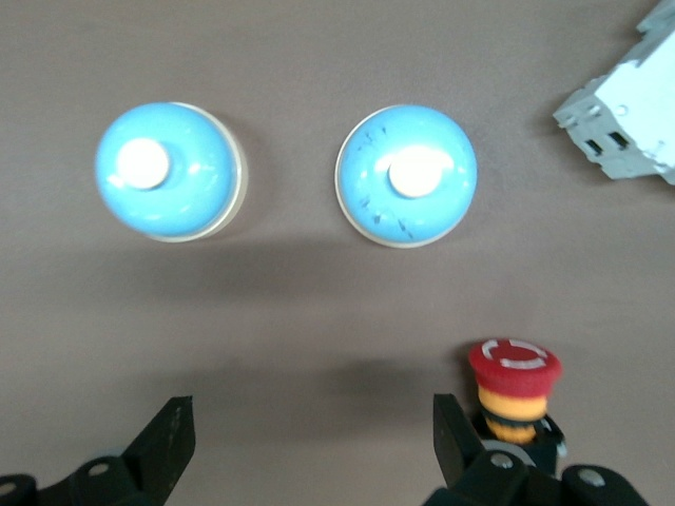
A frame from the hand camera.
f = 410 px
* **hand lateral shift for the blue bells:** right by 1.5 inches
* **depth of the blue bells:** 6.2 inches
